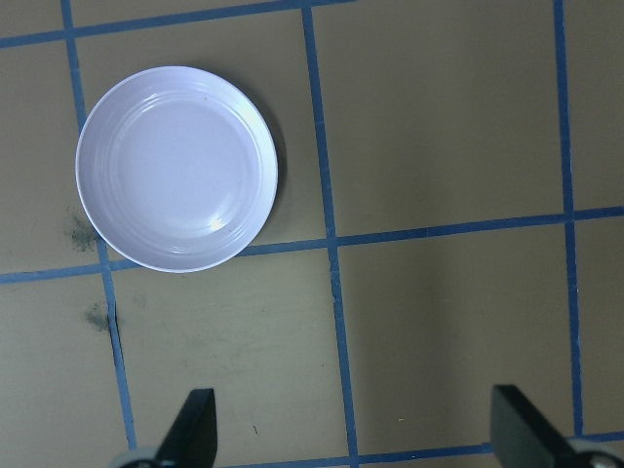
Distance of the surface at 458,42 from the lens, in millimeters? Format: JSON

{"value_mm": 445}

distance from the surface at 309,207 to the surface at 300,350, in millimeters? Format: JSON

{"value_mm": 153}

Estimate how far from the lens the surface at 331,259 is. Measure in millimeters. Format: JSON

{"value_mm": 470}

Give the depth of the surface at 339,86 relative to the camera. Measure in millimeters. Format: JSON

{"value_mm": 453}

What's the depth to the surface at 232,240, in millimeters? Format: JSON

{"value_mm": 456}

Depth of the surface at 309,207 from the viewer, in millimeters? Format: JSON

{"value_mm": 465}

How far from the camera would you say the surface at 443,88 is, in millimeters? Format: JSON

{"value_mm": 449}

